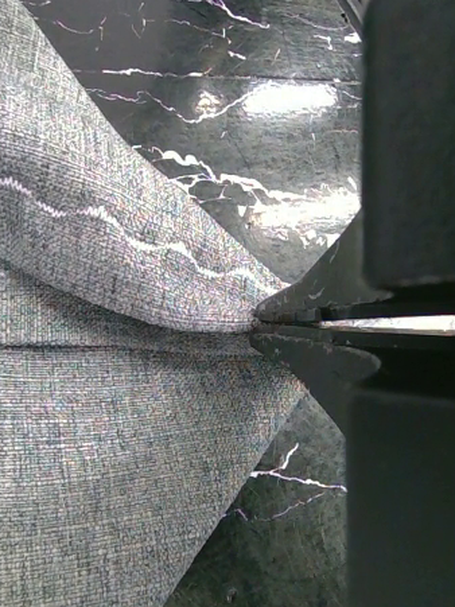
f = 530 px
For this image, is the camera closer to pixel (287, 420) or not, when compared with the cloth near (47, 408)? nope
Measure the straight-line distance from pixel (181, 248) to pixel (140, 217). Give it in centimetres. 1.4 cm
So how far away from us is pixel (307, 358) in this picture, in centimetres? 10.3 cm
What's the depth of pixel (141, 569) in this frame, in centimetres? 11.6 cm
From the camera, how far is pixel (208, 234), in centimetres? 15.2 cm
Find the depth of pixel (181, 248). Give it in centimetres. 14.5 cm
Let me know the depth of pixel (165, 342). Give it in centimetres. 14.9 cm
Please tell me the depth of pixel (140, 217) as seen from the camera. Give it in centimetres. 14.1 cm
